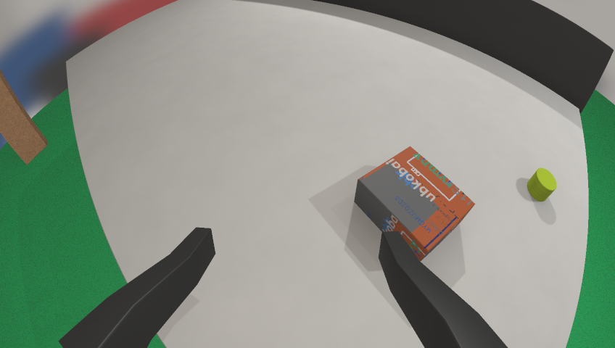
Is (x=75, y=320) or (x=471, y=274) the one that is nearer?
(x=471, y=274)

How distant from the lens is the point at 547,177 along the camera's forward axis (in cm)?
26.4

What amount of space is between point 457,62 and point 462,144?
296 mm

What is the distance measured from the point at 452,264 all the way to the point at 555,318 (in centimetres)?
16.5

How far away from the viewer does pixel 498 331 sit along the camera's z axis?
0.187m

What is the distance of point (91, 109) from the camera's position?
0.490m

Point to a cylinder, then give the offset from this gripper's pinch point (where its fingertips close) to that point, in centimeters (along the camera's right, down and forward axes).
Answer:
[542,184], offset (32.4, -2.4, 12.3)

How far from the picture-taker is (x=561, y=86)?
43.1 cm

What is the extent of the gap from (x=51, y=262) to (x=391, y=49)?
2.103 m

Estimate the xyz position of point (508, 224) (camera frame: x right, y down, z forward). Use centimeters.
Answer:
(25.2, 6.3, 26.1)

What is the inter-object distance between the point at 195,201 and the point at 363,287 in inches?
8.69

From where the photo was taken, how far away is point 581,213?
0.251 meters

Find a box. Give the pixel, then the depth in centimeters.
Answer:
[412, 201], 24.4 centimeters

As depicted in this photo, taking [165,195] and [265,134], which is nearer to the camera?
[165,195]

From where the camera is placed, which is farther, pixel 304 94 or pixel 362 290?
pixel 304 94

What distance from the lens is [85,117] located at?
18.49 inches

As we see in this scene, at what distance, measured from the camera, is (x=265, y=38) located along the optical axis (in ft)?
2.003

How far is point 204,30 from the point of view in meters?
0.711

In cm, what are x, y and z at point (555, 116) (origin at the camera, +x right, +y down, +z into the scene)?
(54.6, -12.7, 39.3)
